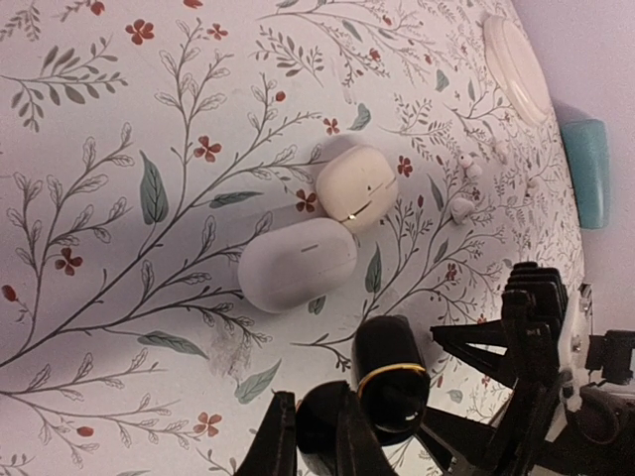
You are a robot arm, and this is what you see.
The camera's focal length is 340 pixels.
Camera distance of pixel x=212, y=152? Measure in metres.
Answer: 0.164 metres
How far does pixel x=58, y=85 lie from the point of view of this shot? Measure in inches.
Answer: 4.7 inches
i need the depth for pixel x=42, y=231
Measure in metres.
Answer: 0.115 metres
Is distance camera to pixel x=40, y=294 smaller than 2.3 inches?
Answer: no
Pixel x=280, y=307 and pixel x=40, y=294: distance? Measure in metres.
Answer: 0.113 metres
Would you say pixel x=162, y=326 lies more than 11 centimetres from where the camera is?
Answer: yes
